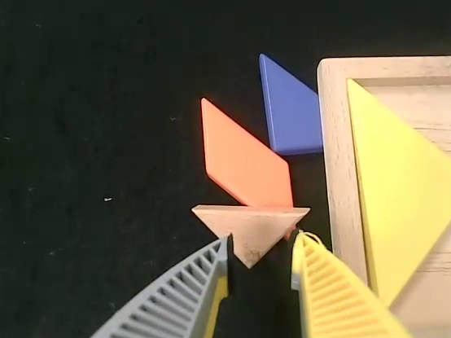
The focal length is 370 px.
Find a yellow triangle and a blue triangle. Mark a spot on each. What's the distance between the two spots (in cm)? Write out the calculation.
Yellow triangle: pixel (413, 187), depth ≈ 15.1 cm
Blue triangle: pixel (290, 101), depth ≈ 16.6 cm
Difference in the image plane ≈ 6.2 cm
Depth difference = 16.6 − 15.1 = 1.5 cm
Distance = √(difference in the image plane² + depth difference²) = √(6.2² + 1.5²) = 6.4 cm
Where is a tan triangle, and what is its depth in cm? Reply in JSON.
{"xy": [257, 228], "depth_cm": 14.6}
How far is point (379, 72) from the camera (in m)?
0.167
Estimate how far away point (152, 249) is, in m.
0.156
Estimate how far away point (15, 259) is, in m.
0.155
